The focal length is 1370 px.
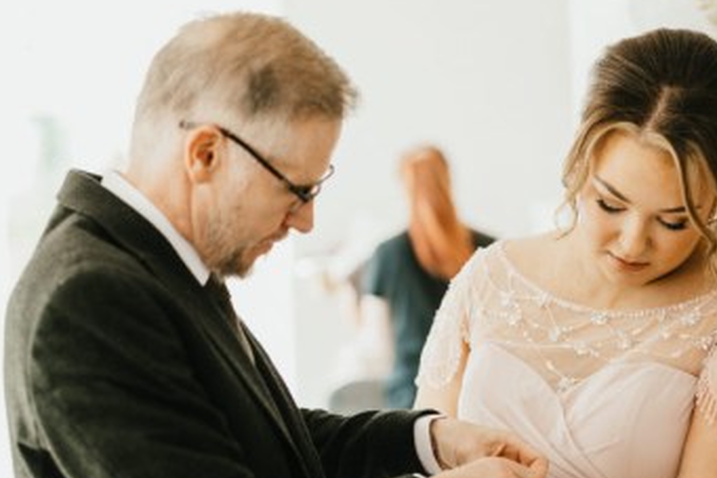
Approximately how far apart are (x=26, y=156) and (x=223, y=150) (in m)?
5.24

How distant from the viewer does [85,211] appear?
1.37 m

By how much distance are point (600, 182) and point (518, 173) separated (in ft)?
18.1

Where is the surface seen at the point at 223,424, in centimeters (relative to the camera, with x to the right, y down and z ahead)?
(-13, 18, 131)

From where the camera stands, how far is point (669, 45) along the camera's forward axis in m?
1.71

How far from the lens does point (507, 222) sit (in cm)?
719

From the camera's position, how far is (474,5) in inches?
283

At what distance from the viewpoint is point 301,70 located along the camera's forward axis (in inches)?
54.0

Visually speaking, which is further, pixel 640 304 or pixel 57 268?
pixel 640 304

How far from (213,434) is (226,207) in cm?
24

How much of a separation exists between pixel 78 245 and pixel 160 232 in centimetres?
9

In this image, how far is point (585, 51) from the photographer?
11.6ft

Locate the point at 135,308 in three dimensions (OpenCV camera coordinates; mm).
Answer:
(-205, 64, 1270)

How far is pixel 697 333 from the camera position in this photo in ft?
5.79

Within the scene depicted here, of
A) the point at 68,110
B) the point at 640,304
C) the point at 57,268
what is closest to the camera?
the point at 57,268

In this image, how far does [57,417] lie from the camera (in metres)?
1.24

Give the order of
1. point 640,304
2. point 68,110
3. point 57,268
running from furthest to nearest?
point 68,110, point 640,304, point 57,268

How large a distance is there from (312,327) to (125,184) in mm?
5592

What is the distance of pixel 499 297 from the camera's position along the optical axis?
6.22 feet

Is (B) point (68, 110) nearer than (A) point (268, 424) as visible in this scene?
No

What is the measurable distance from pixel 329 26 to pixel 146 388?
19.8ft

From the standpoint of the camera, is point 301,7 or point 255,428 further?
point 301,7

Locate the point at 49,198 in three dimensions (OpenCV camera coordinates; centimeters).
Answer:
(-143, -18, 643)
